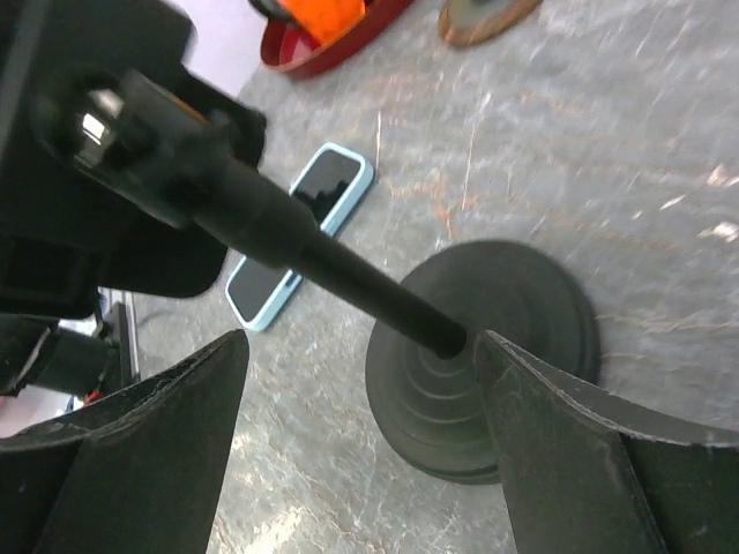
* **Euclidean distance the phone near (333, 186) to the spot at pixel (297, 16):** 21 cm
* **closer one (the black stand near (520, 335), the spot at pixel (231, 470)):** The black stand near (520, 335)
* **camera depth of the phone near (333, 186):** 33 cm
* **the spot at pixel (297, 16) distance from viewpoint:** 43 cm
